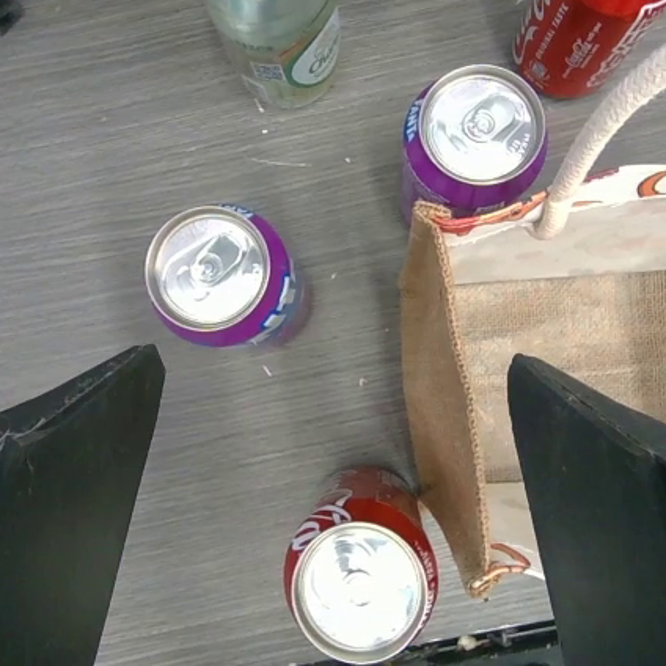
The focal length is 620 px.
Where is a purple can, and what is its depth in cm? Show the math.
Position in the image: (476, 135)
Opposite edges: (404, 145), (546, 134)
Size in the image = √((546 − 404)² + (145 − 134)²) = 142 px
True size ≈ 6.1 cm
Distance from the camera = focal length × true size / size in the image = 620 × 6.1 / 142 = 26.6 cm
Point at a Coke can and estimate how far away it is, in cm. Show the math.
Position in the image: (362, 563)
Opposite edges: (303, 521), (427, 615)
Size in the image = √((427 − 303)² + (615 − 521)²) = 156 px
True size ≈ 6.1 cm
Distance from the camera = focal length × true size / size in the image = 620 × 6.1 / 156 = 24.2 cm
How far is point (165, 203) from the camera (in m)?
0.386
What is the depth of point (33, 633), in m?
0.088
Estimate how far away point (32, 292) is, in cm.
38.4
